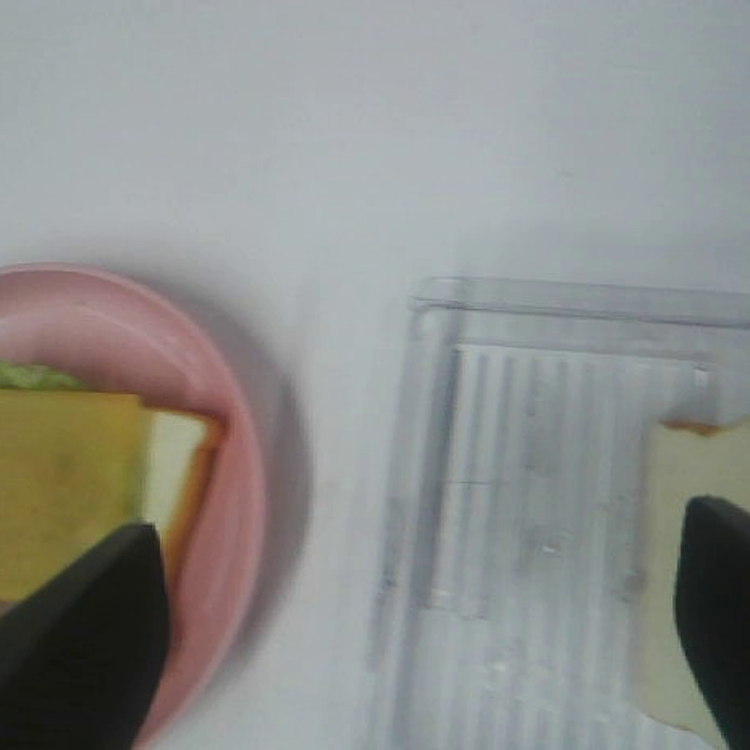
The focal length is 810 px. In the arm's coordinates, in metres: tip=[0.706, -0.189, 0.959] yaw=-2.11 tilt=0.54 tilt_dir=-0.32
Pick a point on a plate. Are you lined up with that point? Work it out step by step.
Plate: at (88, 322)
Going straight down, the gripper lands at: (461, 517)
Error right in the picture: about -0.159 m
Error up in the picture: about 0.082 m
Picture right, in the arm's axes = (cos(yaw), sin(yaw)) = (cos(-2.11), sin(-2.11)) = (-0.513, -0.858)
Picture up, in the arm's axes = (-sin(yaw), cos(yaw)) = (0.858, -0.513)
Move = error right * picture right + error up * picture up = -0.159 * (-0.513, -0.858) + 0.082 * (0.858, -0.513) = (0.152, 0.094) m
New position = tip + move = (0.706, -0.189) + (0.152, 0.094) = (0.858, -0.095) m
Distance to move = sqrt(0.152^2 + 0.094^2) = 0.179 m
Lined up (within 0.02 m)? 0.179 >= 0.02, so no
